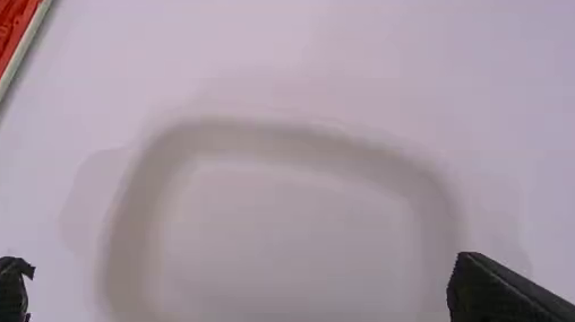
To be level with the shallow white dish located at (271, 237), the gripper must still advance 14 cm.
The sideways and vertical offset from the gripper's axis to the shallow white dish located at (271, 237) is 2 cm to the right and 11 cm down.
